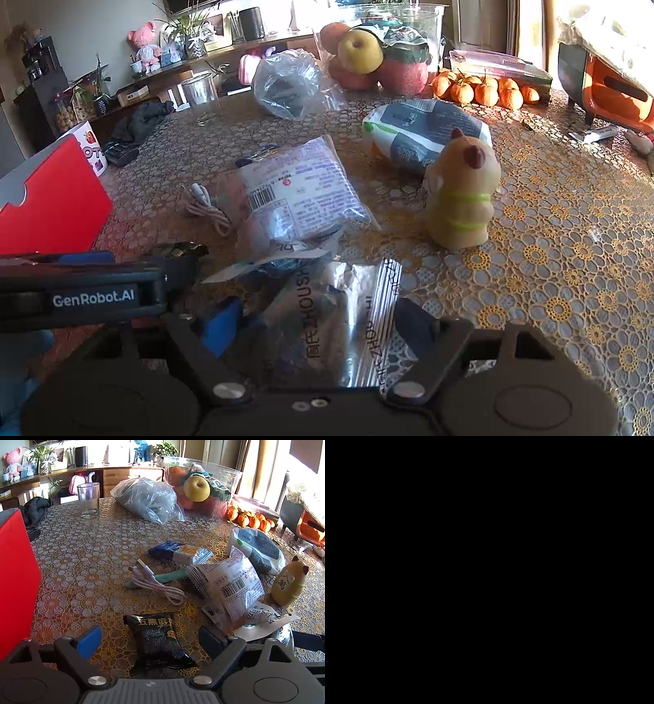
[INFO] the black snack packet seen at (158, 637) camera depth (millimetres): 142
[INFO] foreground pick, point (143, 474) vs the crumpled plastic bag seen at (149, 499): crumpled plastic bag seen at (149, 499)
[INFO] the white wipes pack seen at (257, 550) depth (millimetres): 289
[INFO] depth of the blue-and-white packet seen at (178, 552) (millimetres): 255
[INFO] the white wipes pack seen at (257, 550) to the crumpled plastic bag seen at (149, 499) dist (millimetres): 232
